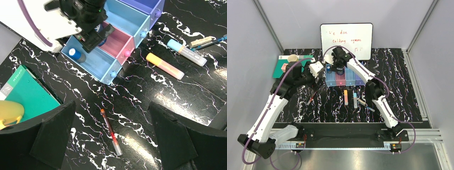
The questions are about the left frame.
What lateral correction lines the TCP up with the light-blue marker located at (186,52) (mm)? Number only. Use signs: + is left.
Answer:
-207
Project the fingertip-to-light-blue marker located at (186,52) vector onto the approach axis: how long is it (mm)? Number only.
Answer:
246
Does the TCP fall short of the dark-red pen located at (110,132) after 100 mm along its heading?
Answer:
No.
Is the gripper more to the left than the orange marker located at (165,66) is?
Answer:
Yes.
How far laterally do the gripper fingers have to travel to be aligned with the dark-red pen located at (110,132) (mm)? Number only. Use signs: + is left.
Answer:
9
